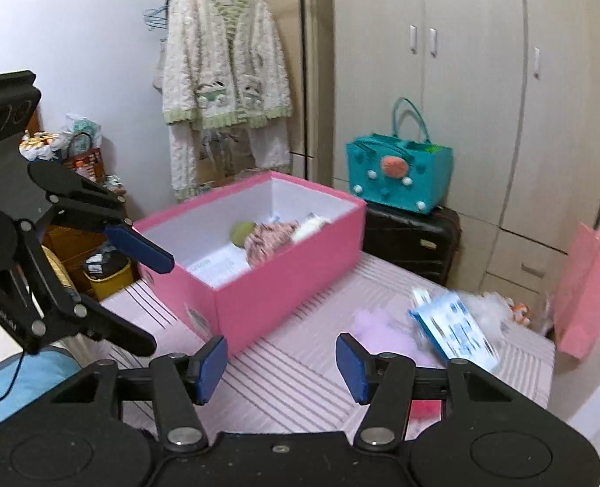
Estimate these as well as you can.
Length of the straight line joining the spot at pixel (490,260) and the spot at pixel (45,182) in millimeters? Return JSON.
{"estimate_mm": 1230}
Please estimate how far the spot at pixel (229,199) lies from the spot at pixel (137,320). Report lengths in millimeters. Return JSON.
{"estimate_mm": 242}
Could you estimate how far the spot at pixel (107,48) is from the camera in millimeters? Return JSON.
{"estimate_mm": 1182}
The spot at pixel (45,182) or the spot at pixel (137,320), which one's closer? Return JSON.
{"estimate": "spot at pixel (45,182)"}
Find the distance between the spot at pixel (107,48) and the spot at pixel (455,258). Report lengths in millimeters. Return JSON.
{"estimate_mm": 1813}
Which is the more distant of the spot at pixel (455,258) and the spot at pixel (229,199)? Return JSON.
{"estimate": "spot at pixel (455,258)"}
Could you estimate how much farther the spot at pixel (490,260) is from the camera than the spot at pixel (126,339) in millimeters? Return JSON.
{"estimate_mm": 895}
